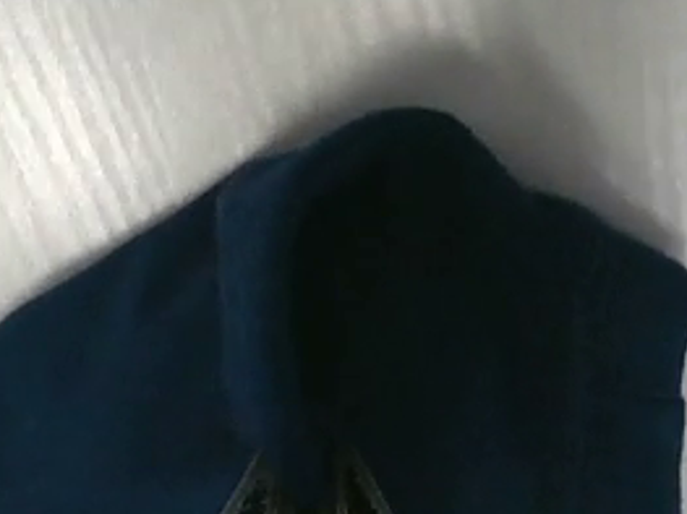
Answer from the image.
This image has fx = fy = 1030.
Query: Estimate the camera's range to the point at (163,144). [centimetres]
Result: 14.9
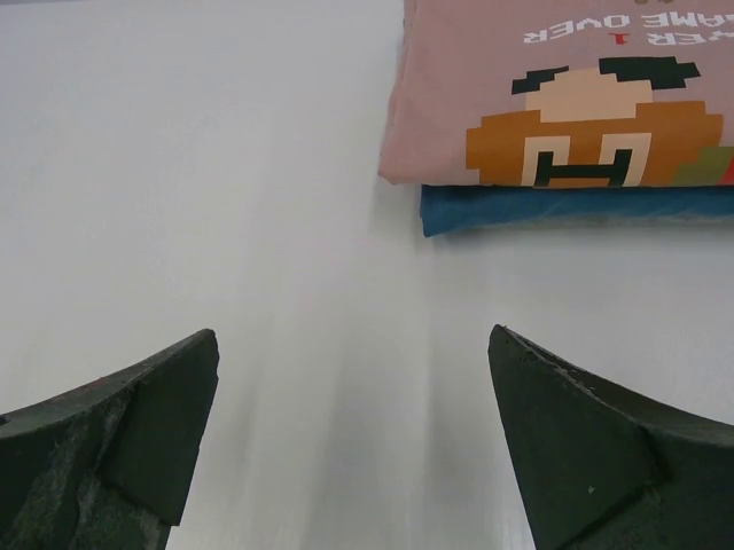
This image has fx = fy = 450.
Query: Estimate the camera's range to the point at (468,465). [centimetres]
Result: 21.7
